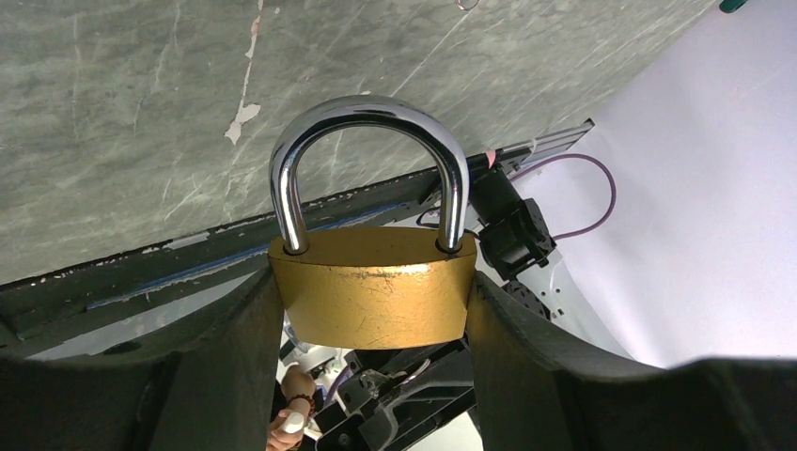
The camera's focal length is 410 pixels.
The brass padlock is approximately 0.055 m in width.
